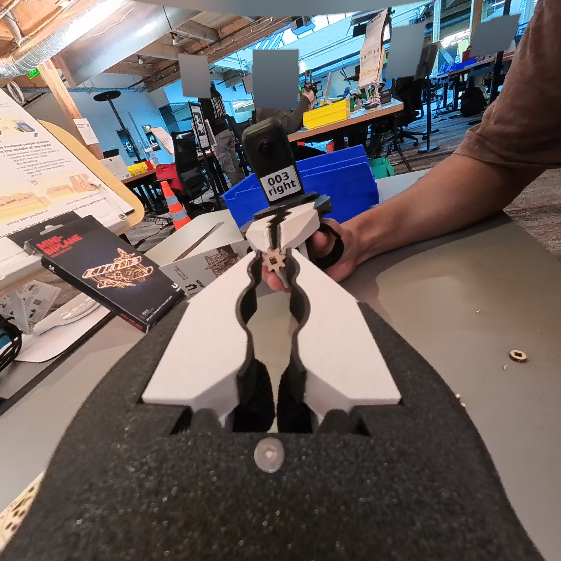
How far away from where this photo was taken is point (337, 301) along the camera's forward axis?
9.8 centimetres

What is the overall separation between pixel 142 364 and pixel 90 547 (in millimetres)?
38

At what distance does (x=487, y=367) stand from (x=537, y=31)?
335mm

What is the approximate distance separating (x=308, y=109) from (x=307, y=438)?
2.320m

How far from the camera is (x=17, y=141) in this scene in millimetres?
384

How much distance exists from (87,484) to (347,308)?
0.082 meters

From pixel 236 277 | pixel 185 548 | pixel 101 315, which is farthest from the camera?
pixel 101 315

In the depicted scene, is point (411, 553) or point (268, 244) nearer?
point (411, 553)

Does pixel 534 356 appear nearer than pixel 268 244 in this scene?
No

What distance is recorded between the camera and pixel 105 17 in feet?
10.935

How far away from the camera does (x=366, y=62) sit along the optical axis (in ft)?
7.181

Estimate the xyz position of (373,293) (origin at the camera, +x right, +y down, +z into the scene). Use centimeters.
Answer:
(10.7, 1.4, 29.6)

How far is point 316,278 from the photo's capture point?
11.0 cm

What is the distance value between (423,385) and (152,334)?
3.20 inches

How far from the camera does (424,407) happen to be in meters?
0.063

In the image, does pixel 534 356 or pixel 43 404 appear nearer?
pixel 534 356

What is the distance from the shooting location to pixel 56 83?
4.300 metres

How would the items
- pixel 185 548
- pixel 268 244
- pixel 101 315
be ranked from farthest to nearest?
pixel 101 315, pixel 268 244, pixel 185 548

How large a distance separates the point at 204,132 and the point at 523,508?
2.282 meters

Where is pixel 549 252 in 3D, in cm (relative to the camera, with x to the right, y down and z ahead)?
(28.8, -3.1, 27.8)

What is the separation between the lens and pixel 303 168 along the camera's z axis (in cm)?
63.1

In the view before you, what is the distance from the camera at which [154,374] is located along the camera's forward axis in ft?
0.225

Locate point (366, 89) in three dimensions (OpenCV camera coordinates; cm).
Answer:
(76.6, -173.0, 228.0)
